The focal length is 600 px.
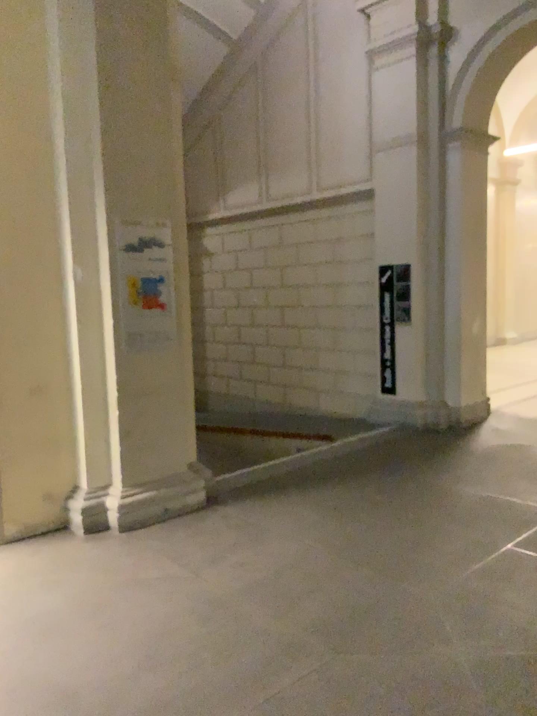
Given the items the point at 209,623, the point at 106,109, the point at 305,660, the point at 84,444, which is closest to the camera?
the point at 305,660

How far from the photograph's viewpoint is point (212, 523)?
4066 mm

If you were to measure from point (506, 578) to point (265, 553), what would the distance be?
1325 millimetres

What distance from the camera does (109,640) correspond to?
2.72 meters

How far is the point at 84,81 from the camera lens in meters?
3.80

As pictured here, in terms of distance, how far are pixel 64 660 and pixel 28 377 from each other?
191cm

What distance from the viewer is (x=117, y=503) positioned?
159 inches

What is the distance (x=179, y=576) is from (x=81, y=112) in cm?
290

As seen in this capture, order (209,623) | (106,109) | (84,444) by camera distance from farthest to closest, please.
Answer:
(84,444) > (106,109) > (209,623)

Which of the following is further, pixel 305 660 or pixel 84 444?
pixel 84 444

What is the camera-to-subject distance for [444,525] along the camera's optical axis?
153 inches

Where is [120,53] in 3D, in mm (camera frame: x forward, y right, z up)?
(3928, -972, 1971)

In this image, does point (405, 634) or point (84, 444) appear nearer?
point (405, 634)

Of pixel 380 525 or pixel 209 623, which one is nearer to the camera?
pixel 209 623

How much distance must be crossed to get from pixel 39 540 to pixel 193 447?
4.05ft

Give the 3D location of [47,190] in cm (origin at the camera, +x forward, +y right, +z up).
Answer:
(391, -144, 107)

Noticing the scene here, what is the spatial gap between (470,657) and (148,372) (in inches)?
103

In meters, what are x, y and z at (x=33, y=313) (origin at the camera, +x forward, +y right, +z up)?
(3.92, -1.54, 0.28)

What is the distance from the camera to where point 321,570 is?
332cm

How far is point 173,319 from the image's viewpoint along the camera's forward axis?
4230mm

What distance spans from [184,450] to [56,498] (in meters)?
0.93

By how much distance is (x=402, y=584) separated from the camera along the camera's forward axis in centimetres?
314

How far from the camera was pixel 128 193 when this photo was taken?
403cm
